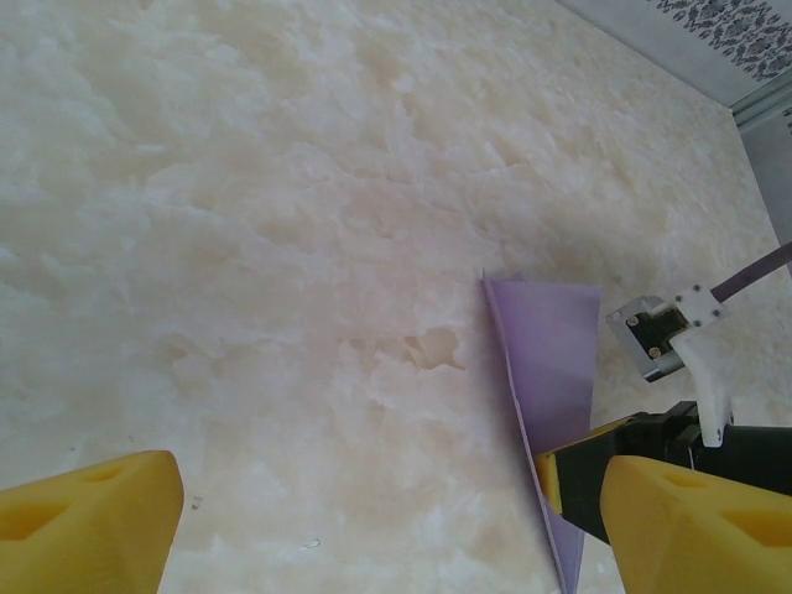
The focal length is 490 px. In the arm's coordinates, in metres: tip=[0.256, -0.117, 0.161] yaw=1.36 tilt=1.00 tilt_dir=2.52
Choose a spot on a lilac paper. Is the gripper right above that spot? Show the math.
Lilac paper: pixel (546, 322)
Going straight down, the gripper lands at: (210, 500)
Gap right in the image: about 0.198 m
Gap up in the image: about 0.116 m
Image right, in the arm's axes = (cos(yaw), sin(yaw)) = (cos(1.36), sin(1.36)) = (0.209, 0.978)
Image up, in the arm's axes = (-sin(yaw), cos(yaw)) = (-0.978, 0.209)
Move = gap right * image right + gap up * image up = 0.198 * (0.209, 0.978) + 0.116 * (-0.978, 0.209) = (-0.072, 0.218) m
Target = tip + move = (0.256, -0.117) + (-0.072, 0.218) = (0.184, 0.101) m
Distance to move = sqrt((-0.072)^2 + 0.218^2) = 0.230 m
Lined up (within 0.02 m)? 0.230 >= 0.02, so no
